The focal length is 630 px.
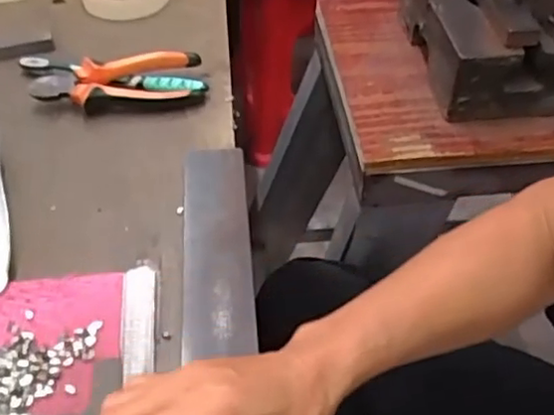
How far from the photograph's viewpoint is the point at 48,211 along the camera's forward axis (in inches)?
19.85

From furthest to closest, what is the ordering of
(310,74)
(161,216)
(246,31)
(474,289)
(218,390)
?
(246,31), (310,74), (161,216), (474,289), (218,390)

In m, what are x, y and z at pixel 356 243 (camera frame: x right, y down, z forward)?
(0.084, 0.037, 0.675)

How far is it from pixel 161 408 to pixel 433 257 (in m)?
0.201

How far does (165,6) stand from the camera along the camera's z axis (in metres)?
0.697

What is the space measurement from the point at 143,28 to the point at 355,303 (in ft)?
1.406

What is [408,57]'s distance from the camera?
2.284 feet

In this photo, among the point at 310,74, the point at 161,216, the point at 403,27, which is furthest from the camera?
the point at 310,74

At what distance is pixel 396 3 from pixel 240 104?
70.2 centimetres

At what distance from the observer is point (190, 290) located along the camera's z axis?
0.458 m

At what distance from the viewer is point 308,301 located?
603 mm

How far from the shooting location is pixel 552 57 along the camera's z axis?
582mm

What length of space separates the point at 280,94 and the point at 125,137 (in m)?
0.891

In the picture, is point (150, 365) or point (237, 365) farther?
point (150, 365)

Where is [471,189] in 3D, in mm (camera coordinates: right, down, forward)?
(197, -19, 636)

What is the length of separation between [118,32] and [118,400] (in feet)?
1.510

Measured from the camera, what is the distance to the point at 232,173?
0.523m

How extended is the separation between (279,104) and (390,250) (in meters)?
0.811

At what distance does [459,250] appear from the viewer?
1.399ft

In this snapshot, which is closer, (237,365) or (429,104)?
(237,365)

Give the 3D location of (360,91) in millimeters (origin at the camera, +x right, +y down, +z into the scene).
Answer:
(88, -122, 657)

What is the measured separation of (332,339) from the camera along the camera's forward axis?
0.381 metres

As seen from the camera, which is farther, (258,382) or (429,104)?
(429,104)
